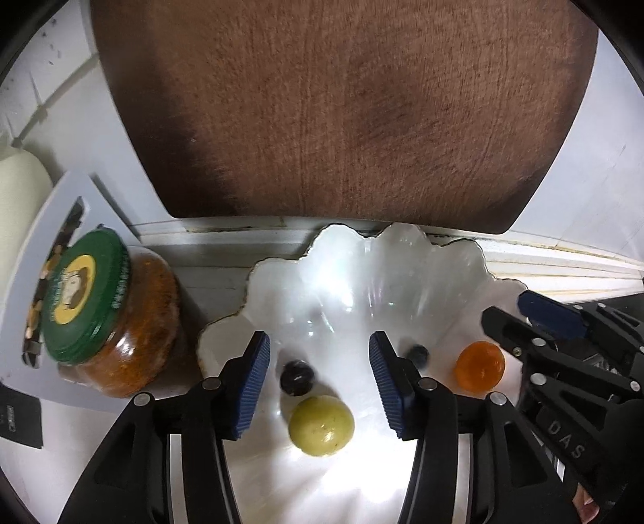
### will need to grip the dark plum @ (296,377), how wide is it
Answer in inches. No need to be exact.
1 in, roughly.

